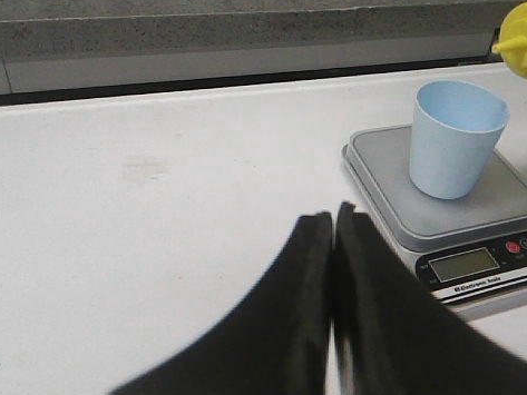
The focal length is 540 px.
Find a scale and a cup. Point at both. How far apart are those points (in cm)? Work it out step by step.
Scale: at (484, 248), depth ≈ 45.0 cm
Cup: at (459, 117), depth ≈ 47.6 cm
Offset in the image plane ≈ 10.9 cm
Depth offset = 47.6 - 45.0 = 2.6 cm
Straight-line distance = sqrt(offset in the image plane^2 + depth offset^2) = sqrt(10.9^2 + 2.6^2) = 11.2 cm
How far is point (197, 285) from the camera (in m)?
0.418
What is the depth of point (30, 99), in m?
0.586
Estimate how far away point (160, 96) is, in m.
0.619
